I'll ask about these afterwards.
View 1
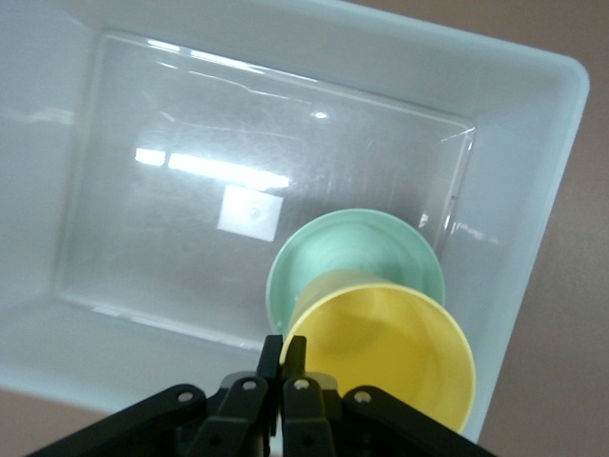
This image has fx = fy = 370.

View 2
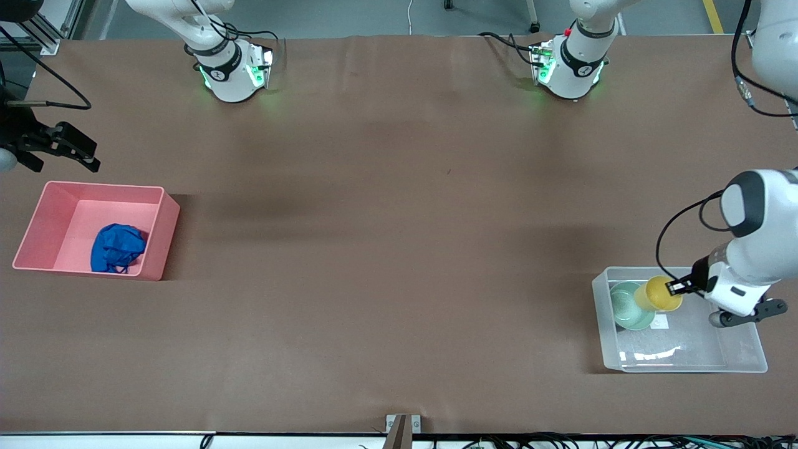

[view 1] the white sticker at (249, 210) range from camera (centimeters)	29.1
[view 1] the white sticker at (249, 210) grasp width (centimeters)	4.6
